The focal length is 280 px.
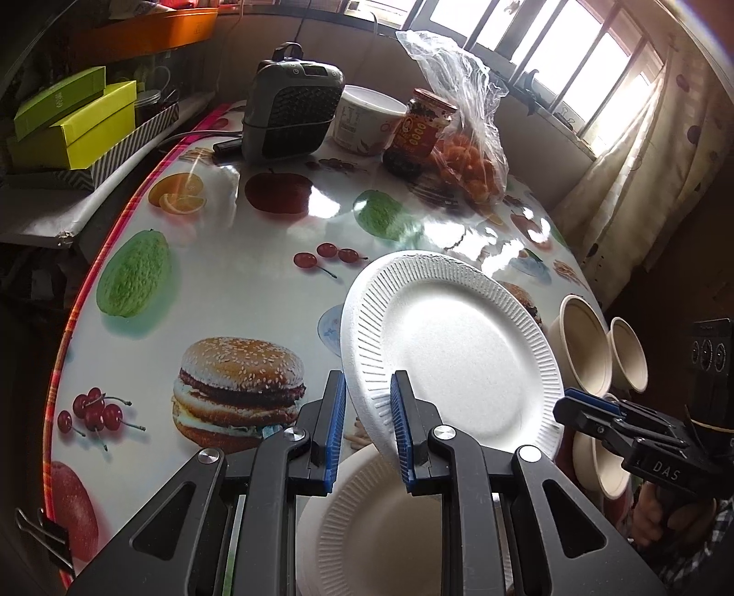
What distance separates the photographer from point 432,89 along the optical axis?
0.339m

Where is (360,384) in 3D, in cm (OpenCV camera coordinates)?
(-0.2, 3.3, 12.0)

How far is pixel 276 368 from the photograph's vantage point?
0.187 m

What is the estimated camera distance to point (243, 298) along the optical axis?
0.205m

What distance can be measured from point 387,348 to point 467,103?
440 millimetres

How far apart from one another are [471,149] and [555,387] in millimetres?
376

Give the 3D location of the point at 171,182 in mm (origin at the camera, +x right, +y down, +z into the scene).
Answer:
(-218, -141, 239)

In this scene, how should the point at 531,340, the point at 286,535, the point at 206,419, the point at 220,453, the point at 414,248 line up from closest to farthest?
the point at 286,535
the point at 220,453
the point at 206,419
the point at 531,340
the point at 414,248

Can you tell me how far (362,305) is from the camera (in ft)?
0.489

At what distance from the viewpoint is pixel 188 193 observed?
24.0 cm

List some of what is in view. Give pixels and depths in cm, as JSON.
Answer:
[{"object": "grey heater", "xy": [289, 115], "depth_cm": 24.6}, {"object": "round table", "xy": [257, 257], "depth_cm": 22.9}, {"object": "white tub", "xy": [367, 119], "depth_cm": 33.6}, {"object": "white ribbed paper plate", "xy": [454, 353], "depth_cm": 17.2}, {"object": "red jar", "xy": [420, 131], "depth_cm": 32.3}]

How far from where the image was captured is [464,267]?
0.208 meters

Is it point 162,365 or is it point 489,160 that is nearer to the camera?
point 162,365

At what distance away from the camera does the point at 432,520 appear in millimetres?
156

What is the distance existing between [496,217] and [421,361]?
0.384 metres

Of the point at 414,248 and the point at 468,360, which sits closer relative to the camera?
the point at 468,360

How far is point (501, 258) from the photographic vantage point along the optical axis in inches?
14.20

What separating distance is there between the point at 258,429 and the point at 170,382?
69mm
